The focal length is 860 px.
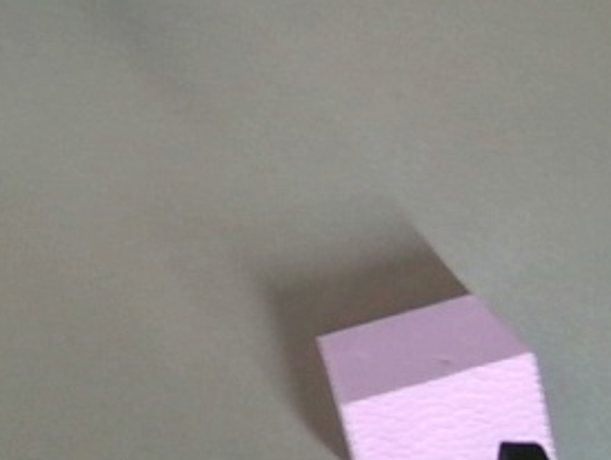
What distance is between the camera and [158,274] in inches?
12.34

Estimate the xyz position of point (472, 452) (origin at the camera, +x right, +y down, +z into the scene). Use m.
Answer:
(0.051, 0.068, 0.273)

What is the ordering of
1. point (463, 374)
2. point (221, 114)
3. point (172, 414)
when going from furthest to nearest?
point (172, 414)
point (221, 114)
point (463, 374)

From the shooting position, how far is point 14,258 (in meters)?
0.307

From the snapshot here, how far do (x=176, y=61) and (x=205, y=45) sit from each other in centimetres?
1.1

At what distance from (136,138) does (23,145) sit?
0.039 meters

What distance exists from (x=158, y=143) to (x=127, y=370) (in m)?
0.085

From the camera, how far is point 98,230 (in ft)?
1.010

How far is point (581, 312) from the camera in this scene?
0.332m

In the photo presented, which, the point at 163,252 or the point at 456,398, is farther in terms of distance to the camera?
the point at 163,252

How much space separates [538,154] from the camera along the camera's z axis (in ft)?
1.040

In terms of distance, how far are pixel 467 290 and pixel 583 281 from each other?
45mm

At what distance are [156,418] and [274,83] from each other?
0.132 meters

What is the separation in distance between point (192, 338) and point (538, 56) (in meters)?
0.163

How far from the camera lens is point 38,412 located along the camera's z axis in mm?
320

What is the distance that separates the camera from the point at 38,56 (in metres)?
0.293

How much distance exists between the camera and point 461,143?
313 millimetres

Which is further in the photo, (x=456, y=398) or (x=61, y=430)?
(x=61, y=430)

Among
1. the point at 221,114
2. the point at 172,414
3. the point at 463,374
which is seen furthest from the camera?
the point at 172,414

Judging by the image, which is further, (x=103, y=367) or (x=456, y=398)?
(x=103, y=367)

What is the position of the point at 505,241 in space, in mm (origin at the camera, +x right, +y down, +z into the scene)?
(74, 4, 323)

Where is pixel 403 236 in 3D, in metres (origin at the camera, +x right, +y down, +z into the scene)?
(0.036, 0.002, 0.319)

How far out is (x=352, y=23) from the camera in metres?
0.300
